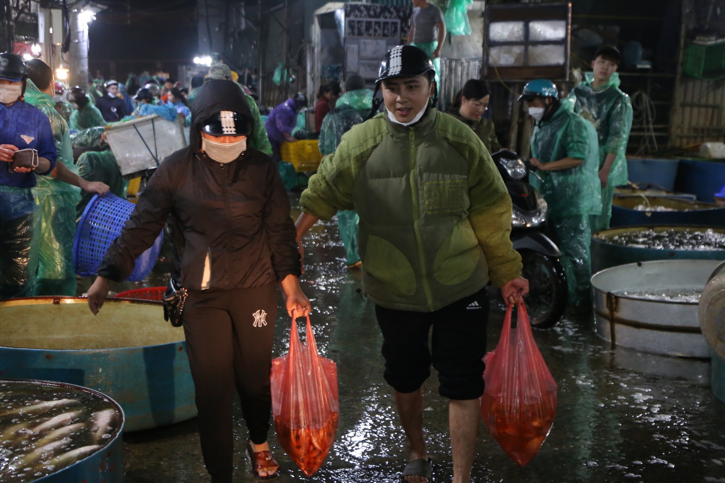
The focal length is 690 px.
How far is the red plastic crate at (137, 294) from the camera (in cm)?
497.3
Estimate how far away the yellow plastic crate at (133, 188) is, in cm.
957.8
